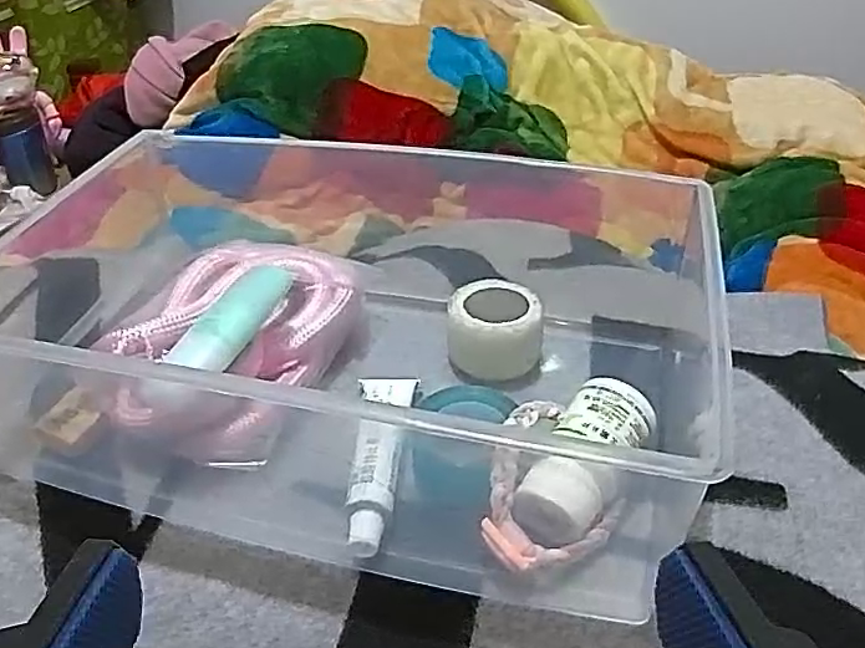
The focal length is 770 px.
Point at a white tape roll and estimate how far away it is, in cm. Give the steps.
Pixel: (494, 319)
Edges: (447, 330), (543, 330)
Size in pixels = 543 - 447 = 96 px
Actual size ~ 3.6 cm
Distance from the camera = focal length * actual size / size in pixels = 770 * 3.6 / 96 = 28.9 cm
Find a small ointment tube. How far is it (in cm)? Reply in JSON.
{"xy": [377, 453], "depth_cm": 19.3}
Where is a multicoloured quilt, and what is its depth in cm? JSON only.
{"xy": [840, 205], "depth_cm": 60.6}
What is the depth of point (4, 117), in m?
1.053
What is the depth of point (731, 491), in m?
0.247
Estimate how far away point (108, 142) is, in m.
1.043
